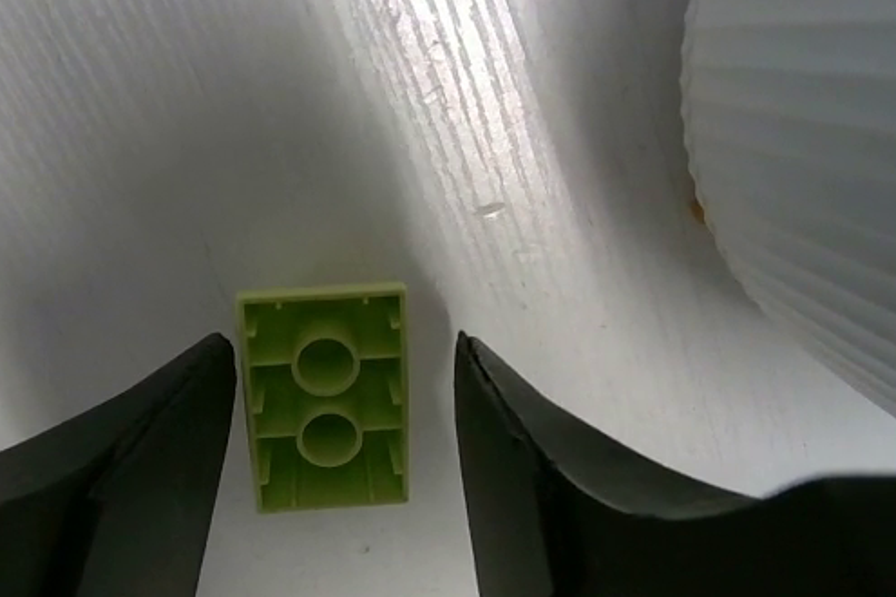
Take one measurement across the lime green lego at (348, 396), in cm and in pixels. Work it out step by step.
Actual size: about 3.1 cm
Endpoints: (246, 402), (407, 393)
Size in the image = sqrt((407 - 246)^2 + (402 - 393)^2) = 161 px
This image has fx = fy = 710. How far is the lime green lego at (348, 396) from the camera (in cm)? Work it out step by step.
Distance = focal length * actual size / size in the image = 710 * 3.1 / 161 = 13.7 cm
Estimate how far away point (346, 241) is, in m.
0.150
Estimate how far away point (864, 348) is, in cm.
10.2
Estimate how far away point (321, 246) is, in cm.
15.0
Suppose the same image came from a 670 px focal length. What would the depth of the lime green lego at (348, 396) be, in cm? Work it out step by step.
Distance = focal length * actual size / size in the image = 670 * 3.1 / 161 = 12.9 cm
